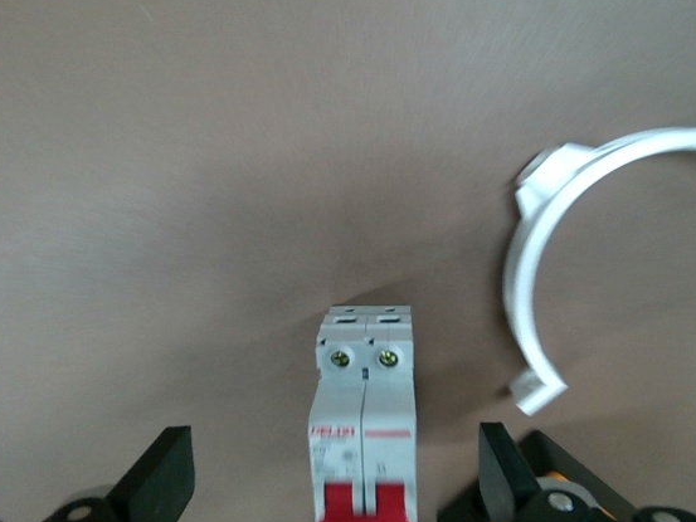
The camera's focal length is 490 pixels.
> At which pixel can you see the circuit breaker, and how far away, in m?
x=363, y=430, 0.16 m
